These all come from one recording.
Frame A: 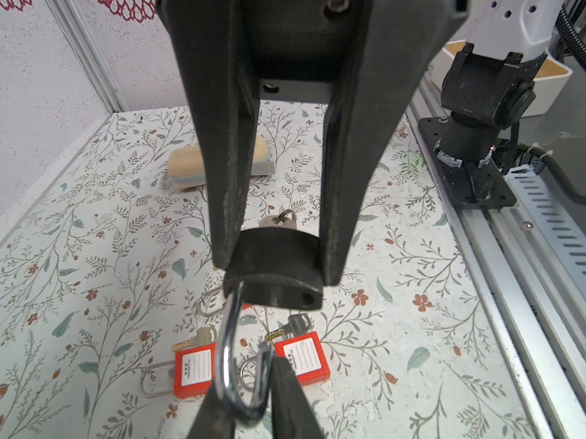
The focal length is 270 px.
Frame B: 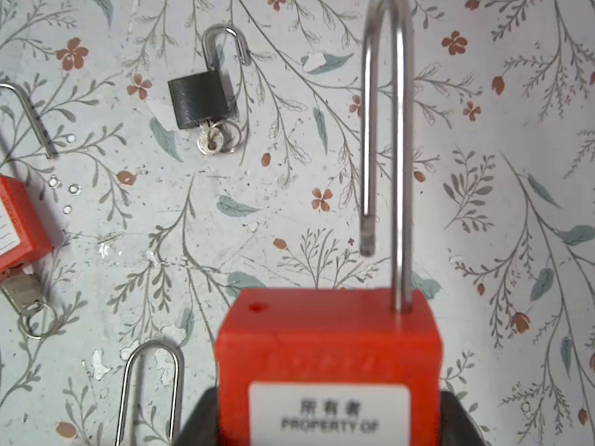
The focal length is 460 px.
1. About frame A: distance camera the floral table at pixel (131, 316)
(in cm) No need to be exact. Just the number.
32
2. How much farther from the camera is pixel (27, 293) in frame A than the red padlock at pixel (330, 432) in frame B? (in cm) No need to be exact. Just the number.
26
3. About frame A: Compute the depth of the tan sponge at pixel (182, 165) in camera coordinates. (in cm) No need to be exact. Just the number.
43
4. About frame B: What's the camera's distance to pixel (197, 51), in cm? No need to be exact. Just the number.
29
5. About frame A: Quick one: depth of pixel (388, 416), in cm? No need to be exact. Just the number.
26
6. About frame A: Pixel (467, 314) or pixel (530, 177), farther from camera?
pixel (530, 177)
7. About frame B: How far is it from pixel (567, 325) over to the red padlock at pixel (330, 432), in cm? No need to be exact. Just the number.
26
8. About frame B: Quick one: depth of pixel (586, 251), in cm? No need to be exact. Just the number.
29
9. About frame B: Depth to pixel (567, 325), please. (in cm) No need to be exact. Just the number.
28
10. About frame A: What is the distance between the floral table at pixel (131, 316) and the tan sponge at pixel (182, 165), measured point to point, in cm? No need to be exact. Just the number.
23
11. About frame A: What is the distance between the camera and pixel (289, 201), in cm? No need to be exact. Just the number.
43
